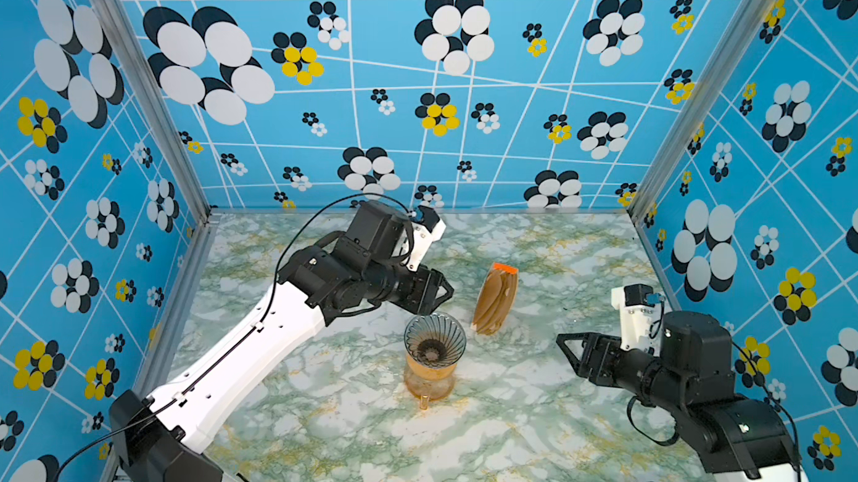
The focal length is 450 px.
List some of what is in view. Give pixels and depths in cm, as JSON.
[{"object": "orange glass coffee carafe", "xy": [434, 390], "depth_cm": 91.6}]
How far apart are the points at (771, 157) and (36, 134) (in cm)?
124.1
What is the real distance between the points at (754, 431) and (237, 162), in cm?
111.1
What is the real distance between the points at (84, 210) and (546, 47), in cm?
94.5
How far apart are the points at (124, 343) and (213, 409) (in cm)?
63.0
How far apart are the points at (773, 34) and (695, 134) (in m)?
0.248
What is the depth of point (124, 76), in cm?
92.2
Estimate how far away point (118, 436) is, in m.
0.429
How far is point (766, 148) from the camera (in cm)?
84.0
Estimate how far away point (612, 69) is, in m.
0.964
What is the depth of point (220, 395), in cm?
43.3
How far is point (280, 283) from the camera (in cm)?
49.8
